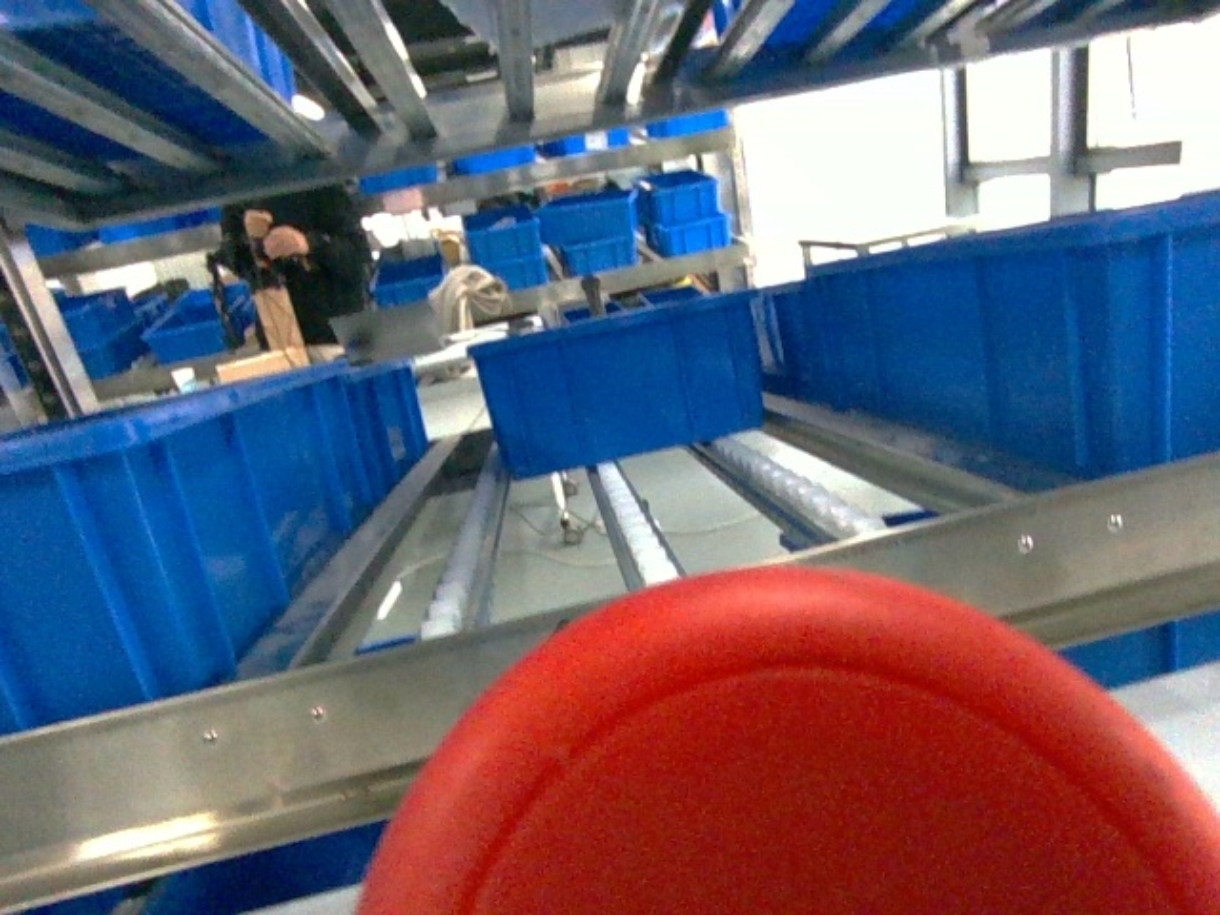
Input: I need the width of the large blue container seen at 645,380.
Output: 6.5 in.
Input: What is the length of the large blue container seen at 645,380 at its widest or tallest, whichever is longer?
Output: 12.8 in.
